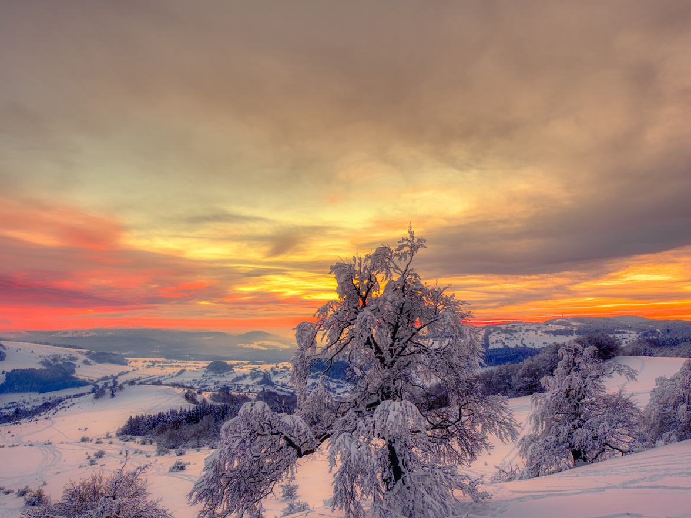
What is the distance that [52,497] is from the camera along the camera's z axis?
1049 inches

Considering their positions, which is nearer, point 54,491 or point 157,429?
point 54,491

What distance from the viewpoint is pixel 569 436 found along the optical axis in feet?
48.6

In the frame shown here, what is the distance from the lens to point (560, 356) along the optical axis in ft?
52.6

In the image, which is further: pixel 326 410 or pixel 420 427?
pixel 326 410

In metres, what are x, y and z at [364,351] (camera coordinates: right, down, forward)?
(0.54, 2.46, 8.42)

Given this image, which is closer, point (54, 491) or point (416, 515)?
point (416, 515)

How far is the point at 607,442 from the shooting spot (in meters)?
14.4

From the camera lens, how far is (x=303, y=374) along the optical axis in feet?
30.5

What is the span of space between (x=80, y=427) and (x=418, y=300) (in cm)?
8943

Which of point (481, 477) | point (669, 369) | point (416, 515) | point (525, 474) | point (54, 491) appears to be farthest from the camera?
point (669, 369)

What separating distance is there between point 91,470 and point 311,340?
127 feet

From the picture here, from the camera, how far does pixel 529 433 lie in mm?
16762

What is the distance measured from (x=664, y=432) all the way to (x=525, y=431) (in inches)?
921

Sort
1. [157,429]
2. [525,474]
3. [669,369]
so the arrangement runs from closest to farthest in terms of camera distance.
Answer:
[525,474], [669,369], [157,429]

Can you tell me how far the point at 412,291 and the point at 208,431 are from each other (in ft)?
196

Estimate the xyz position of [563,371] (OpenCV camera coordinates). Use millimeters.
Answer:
(11048, 5824, 15658)

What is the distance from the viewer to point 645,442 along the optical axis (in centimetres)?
1439

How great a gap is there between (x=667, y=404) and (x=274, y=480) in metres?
20.5

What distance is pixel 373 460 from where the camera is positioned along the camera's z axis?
266 inches

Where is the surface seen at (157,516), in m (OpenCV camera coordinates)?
(-7.59, 10.79, 13.90)

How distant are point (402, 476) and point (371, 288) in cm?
452

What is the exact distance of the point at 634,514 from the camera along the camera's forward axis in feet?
17.3
